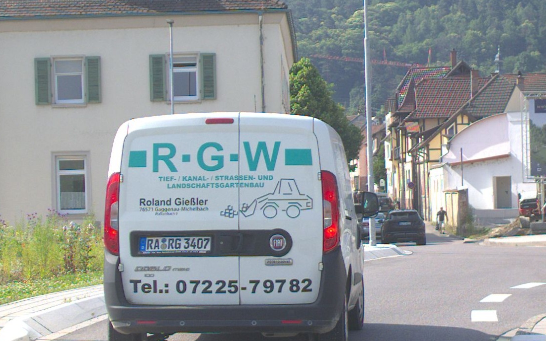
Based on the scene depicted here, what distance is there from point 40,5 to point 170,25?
4.83 m

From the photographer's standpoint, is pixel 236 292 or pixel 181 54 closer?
pixel 236 292

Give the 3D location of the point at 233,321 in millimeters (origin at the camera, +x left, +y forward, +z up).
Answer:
(268, 11578, -1024)

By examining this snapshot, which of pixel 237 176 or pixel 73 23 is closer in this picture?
pixel 237 176

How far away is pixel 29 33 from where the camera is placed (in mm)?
62531

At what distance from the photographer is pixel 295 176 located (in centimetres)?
1164

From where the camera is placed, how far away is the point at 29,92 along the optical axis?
205ft

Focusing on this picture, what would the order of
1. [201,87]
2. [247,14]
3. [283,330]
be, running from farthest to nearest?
[201,87] → [247,14] → [283,330]

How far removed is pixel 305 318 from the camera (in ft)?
37.8

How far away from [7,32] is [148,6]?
529 cm

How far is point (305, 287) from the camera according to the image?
37.9 ft

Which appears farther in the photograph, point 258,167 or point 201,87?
point 201,87

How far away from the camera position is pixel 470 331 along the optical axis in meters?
15.5

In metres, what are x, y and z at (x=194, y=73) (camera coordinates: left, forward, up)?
(3.17, 68.44, 3.87)

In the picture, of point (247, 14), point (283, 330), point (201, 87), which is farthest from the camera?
point (201, 87)

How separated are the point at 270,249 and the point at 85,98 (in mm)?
51587

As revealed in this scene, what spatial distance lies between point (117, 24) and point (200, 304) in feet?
168

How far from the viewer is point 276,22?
204 ft

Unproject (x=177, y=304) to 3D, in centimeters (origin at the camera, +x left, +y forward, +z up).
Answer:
(66, 1168, -91)

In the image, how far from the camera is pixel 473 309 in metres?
18.2

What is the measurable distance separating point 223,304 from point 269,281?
0.36 meters

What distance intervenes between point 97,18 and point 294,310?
51476 millimetres

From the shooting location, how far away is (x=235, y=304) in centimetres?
1165
